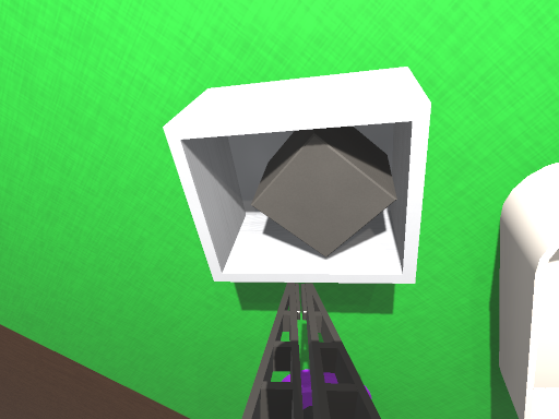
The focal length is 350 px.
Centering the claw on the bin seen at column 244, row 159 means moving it three centimetres left and four centimetres up.
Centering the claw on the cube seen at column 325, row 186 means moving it one centimetre right and four centimetres up.
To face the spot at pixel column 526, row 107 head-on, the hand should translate eleven centimetres right and seven centimetres up.
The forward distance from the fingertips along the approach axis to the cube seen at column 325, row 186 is two centimetres.
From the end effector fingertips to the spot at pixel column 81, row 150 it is seventeen centimetres.
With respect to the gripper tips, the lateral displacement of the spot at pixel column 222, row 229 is four centimetres left.
